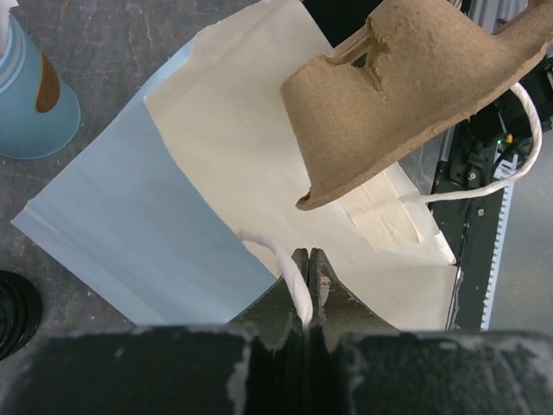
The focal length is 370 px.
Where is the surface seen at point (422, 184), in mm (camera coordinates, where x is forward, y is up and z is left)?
(518, 33, -209)

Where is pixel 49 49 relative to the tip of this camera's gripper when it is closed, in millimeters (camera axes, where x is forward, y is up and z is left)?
(314, 204, 277)

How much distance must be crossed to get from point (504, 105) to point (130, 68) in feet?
1.533

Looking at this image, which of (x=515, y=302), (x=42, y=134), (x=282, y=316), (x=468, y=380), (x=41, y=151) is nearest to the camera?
(x=468, y=380)

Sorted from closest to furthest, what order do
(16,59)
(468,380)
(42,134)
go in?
(468,380), (16,59), (42,134)

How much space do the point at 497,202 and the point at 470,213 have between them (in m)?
0.051

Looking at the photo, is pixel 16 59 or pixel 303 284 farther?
pixel 16 59

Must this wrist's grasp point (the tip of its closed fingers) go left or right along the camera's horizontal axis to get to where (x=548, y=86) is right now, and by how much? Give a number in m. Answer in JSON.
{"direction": "right", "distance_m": 0.298}

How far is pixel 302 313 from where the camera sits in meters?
0.084

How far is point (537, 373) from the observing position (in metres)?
0.029

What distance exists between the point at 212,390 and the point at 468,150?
0.581 m

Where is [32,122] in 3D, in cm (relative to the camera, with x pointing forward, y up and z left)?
(37.4, 8.0, 22.8)

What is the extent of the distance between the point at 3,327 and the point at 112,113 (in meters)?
0.249

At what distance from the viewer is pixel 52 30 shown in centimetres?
46.6

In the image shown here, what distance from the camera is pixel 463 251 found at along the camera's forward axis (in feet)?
1.671

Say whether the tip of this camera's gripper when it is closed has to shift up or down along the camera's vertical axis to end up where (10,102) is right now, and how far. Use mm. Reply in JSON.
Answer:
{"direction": "up", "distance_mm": 107}

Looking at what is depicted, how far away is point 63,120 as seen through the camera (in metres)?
0.417

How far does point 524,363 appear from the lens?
0.029 m

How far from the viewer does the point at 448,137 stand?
1.765 ft

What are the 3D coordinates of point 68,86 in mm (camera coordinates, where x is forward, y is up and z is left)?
(439, 134, 230)

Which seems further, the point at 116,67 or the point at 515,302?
the point at 515,302

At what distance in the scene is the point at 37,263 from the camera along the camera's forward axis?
1.397ft

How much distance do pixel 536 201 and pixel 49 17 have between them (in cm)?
71.0

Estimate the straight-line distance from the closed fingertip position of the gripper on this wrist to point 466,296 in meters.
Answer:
0.445

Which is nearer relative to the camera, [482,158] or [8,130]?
[8,130]

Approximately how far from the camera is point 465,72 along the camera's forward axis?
0.137 m

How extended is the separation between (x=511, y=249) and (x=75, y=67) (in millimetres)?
633
